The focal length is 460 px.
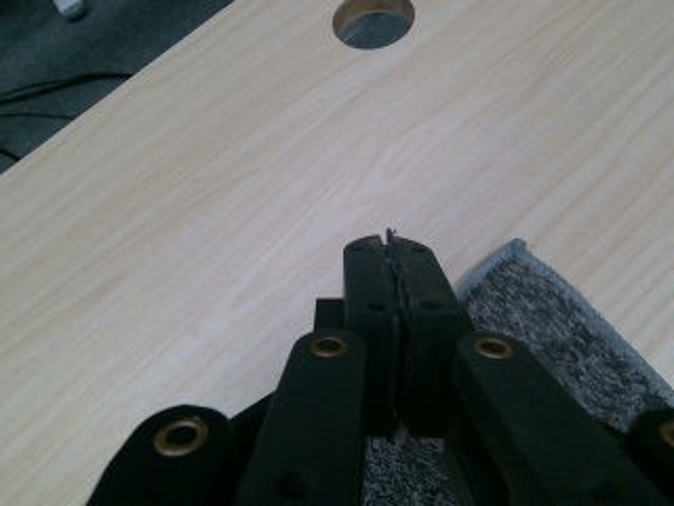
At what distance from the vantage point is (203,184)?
0.25 m

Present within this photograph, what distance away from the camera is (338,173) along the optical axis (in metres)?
0.24

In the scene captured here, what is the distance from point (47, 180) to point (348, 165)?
0.18 metres

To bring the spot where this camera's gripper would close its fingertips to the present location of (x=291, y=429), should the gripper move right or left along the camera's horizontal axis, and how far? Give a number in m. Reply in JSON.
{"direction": "left", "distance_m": 0.017}

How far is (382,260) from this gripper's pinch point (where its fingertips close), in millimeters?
12

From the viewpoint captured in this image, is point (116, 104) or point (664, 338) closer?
point (664, 338)

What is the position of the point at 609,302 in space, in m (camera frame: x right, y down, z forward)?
(0.118, 0.021, 0.194)

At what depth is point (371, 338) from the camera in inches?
3.20

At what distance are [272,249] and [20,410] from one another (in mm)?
144

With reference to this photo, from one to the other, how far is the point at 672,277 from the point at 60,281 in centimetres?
29.7

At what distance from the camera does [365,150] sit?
0.798 ft

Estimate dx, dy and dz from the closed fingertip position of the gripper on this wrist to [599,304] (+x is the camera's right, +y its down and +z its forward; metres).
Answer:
(0.102, 0.015, 0.081)

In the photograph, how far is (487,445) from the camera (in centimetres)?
6.2

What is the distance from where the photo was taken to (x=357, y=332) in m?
0.08

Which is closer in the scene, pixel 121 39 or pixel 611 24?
pixel 611 24

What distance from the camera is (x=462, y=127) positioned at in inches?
9.40

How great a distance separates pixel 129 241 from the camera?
24.7cm

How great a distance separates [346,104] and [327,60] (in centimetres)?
3.6

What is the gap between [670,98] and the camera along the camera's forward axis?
0.737ft

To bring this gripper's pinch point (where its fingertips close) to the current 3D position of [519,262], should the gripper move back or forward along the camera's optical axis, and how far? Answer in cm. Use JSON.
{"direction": "forward", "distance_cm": 9.0}

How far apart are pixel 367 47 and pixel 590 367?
21.0 cm

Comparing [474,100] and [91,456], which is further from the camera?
[474,100]

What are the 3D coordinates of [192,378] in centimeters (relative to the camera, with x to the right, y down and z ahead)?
(-6.7, 5.8, 21.3)

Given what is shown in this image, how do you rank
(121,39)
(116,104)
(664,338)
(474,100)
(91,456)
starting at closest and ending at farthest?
(664,338) → (91,456) → (474,100) → (116,104) → (121,39)

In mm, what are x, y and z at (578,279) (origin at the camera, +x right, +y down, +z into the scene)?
(107, 12, 200)

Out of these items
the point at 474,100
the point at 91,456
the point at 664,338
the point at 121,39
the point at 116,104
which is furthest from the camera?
the point at 121,39

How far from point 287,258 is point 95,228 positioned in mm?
113
